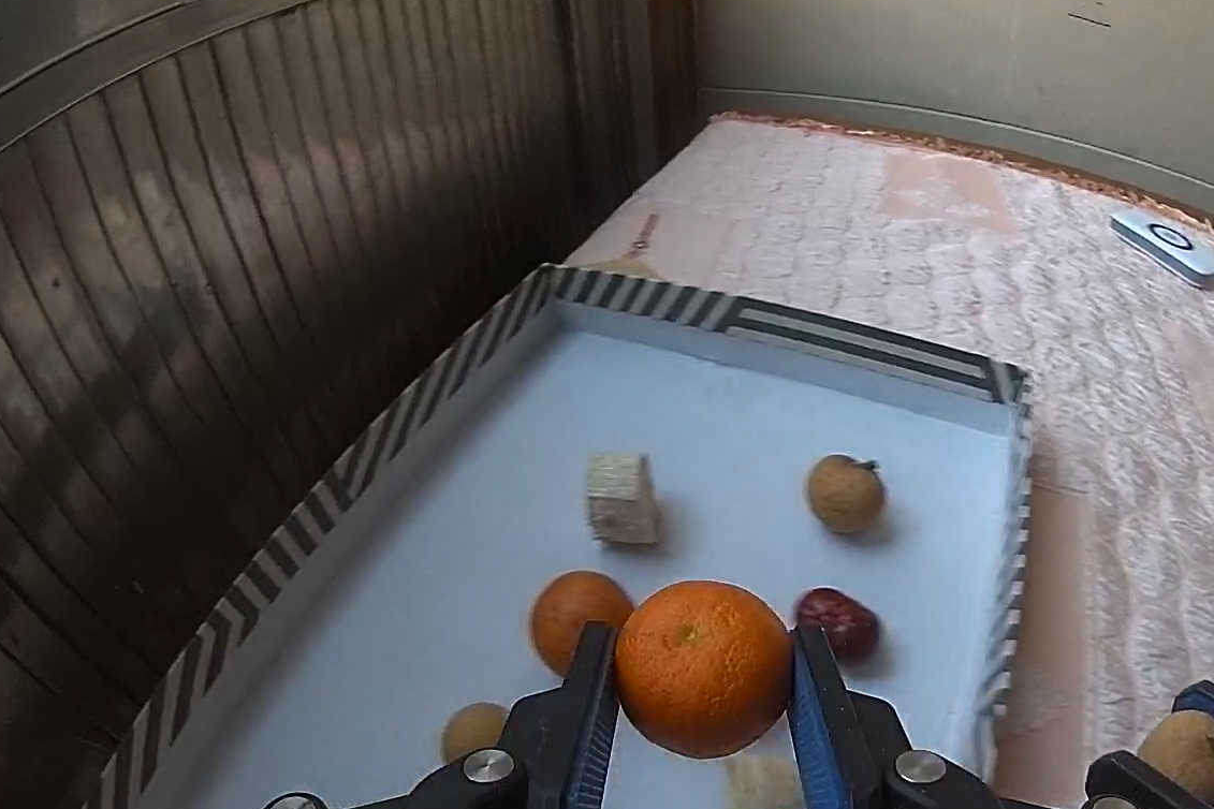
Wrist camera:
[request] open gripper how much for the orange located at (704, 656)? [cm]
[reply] 3.0 centimeters
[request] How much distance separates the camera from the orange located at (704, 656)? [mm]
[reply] 104 millimeters
